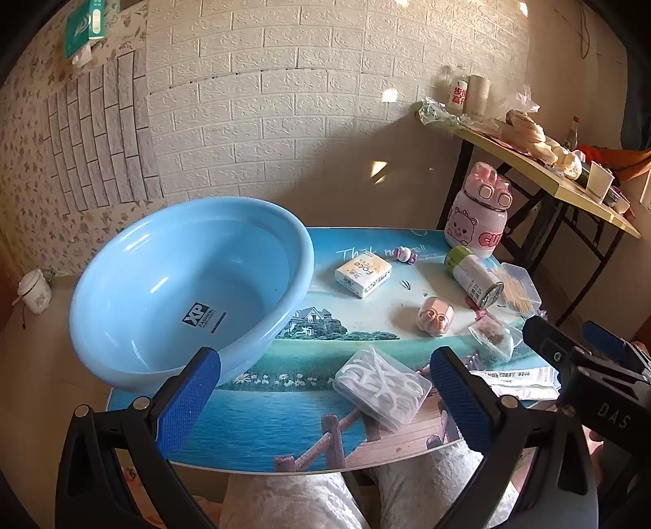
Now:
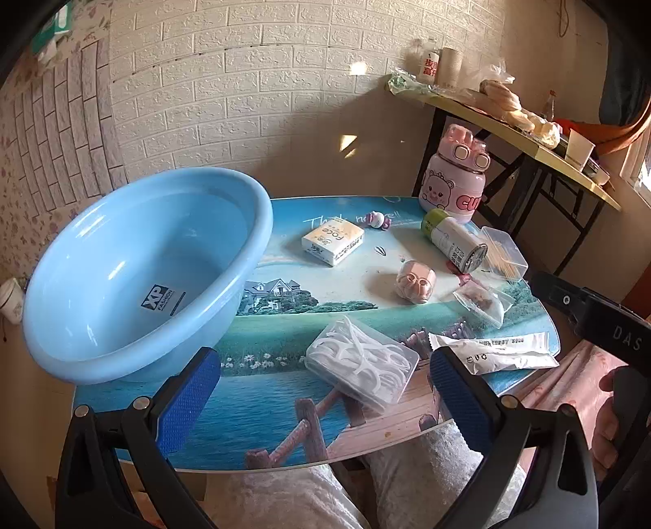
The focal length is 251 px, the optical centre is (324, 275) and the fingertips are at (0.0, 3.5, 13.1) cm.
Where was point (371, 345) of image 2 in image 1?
[391, 373]
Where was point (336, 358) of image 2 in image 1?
[360, 382]
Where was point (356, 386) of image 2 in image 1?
[375, 407]
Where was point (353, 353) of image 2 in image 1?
[375, 379]
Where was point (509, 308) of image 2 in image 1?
[519, 343]
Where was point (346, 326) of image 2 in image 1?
[370, 354]
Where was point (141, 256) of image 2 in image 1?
[182, 274]
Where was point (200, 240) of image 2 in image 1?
[244, 266]
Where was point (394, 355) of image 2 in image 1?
[411, 382]
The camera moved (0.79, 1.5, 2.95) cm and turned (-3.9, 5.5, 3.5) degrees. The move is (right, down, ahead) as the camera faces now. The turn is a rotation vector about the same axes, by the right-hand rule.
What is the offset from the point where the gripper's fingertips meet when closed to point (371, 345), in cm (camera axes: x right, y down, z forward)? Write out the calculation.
In image 1: (391, 373)
Lens distortion: small
Without the rotation = (391, 373) rotated by (3.9, -5.5, -3.5) degrees = (370, 349)
Disparity in y = 349 - 345 = 4 px, too small to triangulate
Depth ~ 18.5 cm
Right of the camera ~ 3.6 cm
Down from the camera ~ 5.4 cm
Offset = (right, down, depth) - fingertips = (3.6, 5.4, 18.5) - (0.0, 3.5, 13.1) = (3.6, 1.9, 5.4) cm
Would closing now pinch that exact spot? no
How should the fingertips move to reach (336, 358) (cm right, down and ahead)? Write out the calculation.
In image 1: (360, 382)
Lens distortion: small
Without the rotation = (360, 382) rotated by (3.9, -5.5, -3.5) degrees = (341, 360)
Disparity in x = 341 - 336 = 5 px, too small to triangulate
Depth ~ 17.7 cm
Right of the camera ~ 0.9 cm
Down from the camera ~ 6.1 cm
Offset = (right, down, depth) - fingertips = (0.9, 6.1, 17.7) - (0.0, 3.5, 13.1) = (0.9, 2.6, 4.6) cm
Would closing now pinch that exact spot? no
